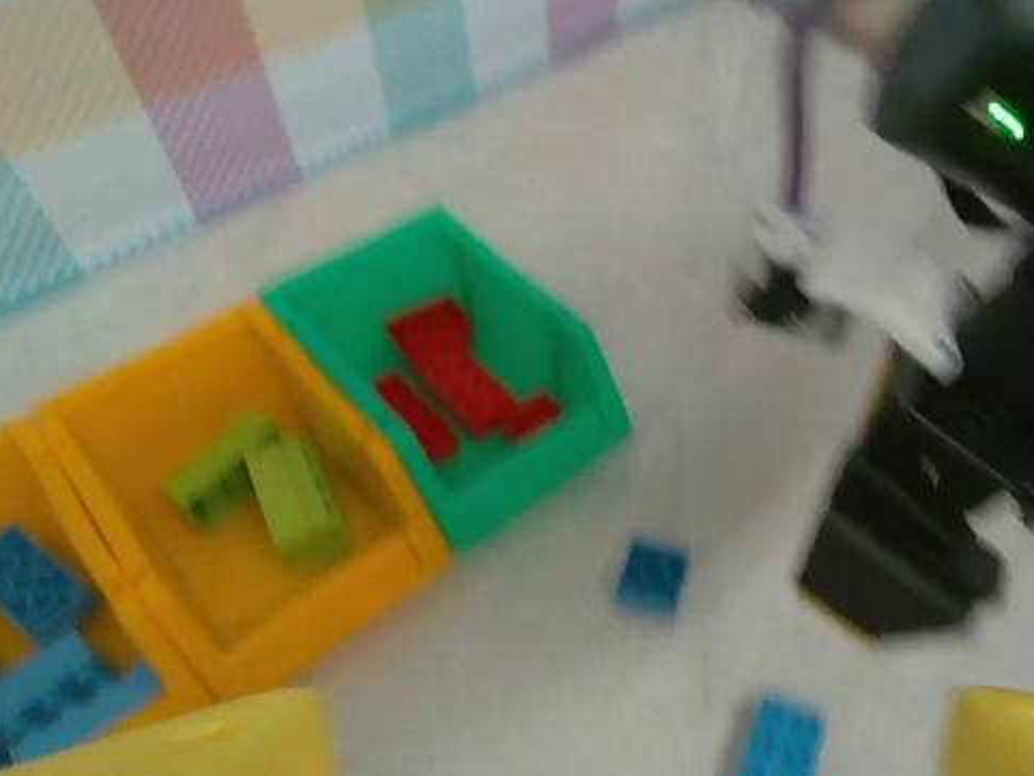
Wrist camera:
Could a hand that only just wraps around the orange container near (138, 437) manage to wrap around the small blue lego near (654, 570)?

Yes

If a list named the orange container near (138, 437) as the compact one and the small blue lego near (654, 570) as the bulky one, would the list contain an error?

Yes

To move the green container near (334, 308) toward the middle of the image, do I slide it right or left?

Right

